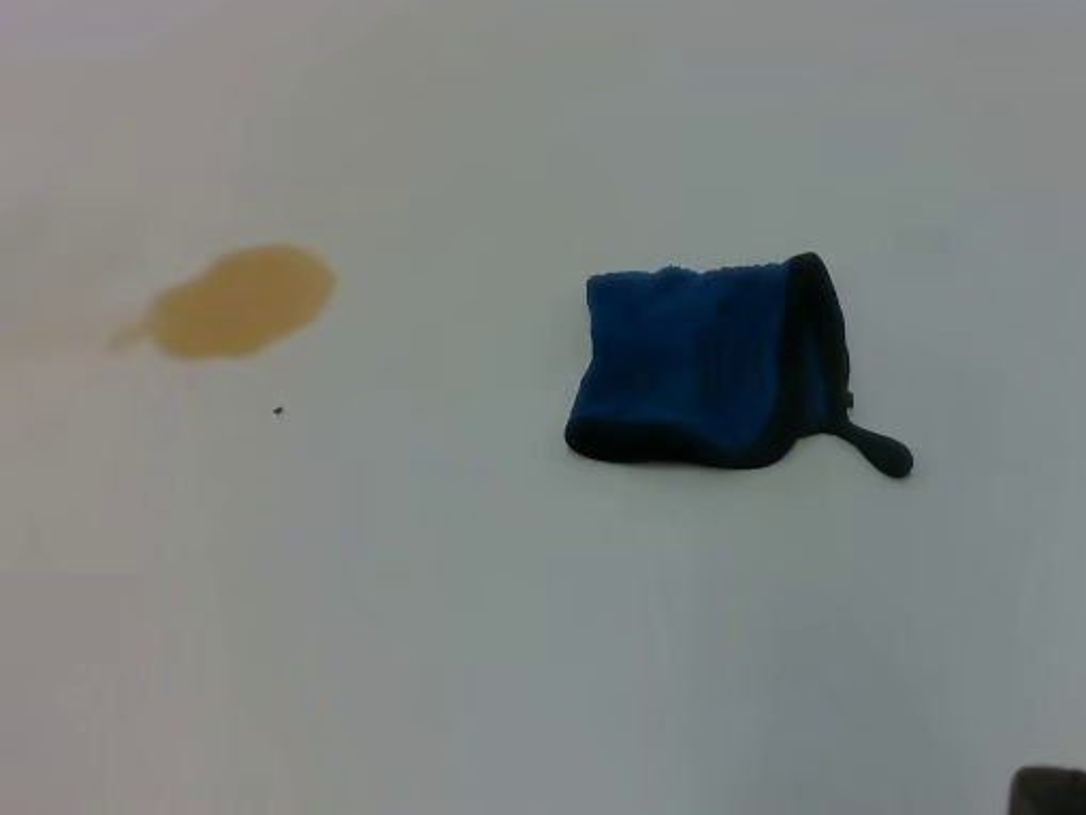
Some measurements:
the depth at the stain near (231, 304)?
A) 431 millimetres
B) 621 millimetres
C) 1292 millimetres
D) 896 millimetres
B) 621 millimetres
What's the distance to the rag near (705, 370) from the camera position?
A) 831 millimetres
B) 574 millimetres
B) 574 millimetres
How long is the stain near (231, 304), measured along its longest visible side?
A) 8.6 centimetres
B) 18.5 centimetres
A) 8.6 centimetres
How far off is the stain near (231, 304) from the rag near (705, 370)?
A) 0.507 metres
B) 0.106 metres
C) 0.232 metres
C) 0.232 metres
